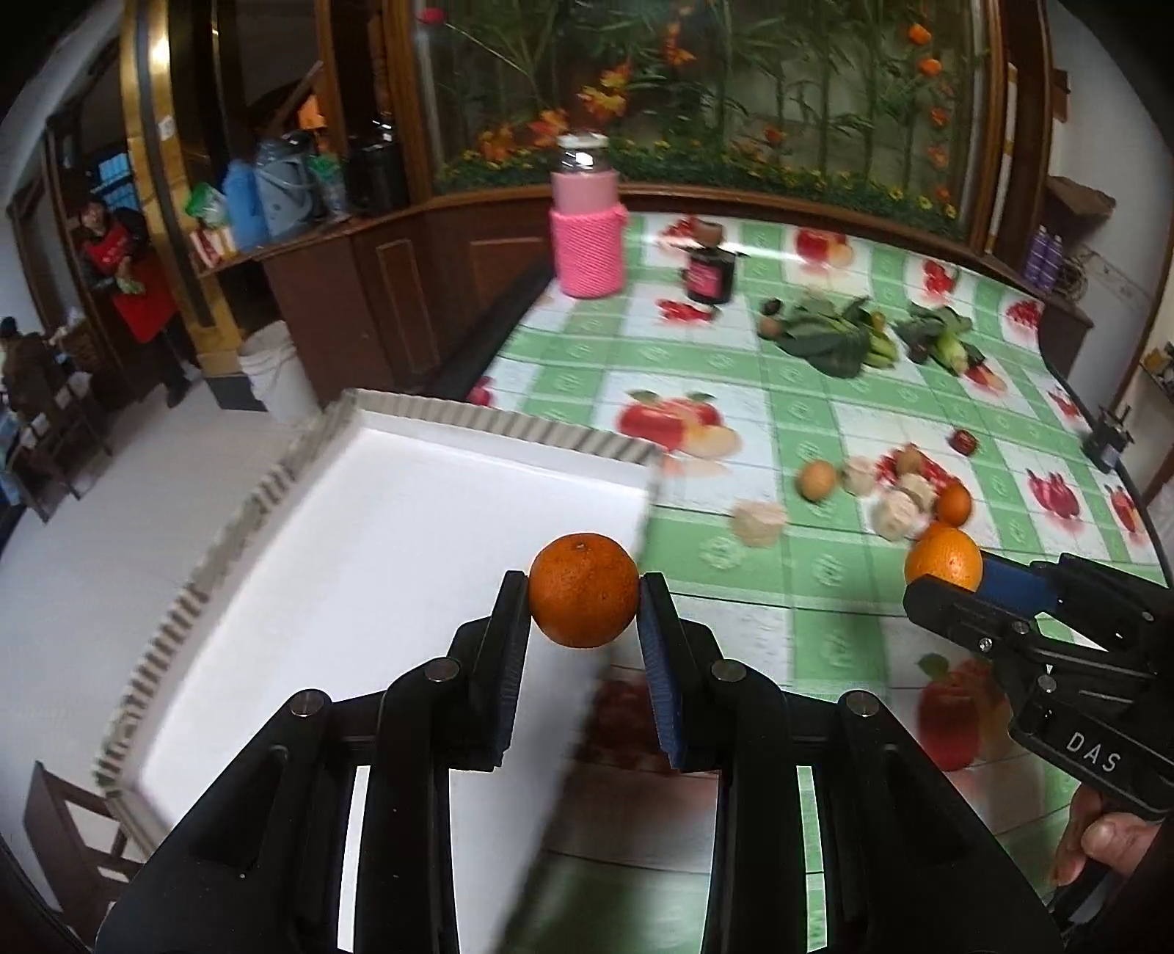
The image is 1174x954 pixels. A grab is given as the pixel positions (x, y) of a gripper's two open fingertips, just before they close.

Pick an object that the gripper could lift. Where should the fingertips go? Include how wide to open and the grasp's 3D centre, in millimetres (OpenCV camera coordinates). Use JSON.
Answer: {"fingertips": [[884, 480], [925, 542]], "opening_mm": 56, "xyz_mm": [219, 21, 250]}

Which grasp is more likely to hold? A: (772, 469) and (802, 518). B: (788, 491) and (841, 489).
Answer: B

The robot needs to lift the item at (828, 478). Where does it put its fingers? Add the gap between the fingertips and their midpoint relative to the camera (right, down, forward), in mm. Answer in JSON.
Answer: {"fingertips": [[779, 458], [851, 520]], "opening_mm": 68, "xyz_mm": [153, 6, 270]}

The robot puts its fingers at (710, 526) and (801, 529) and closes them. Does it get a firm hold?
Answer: Yes

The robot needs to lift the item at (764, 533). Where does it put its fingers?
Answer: [[707, 530], [803, 518]]

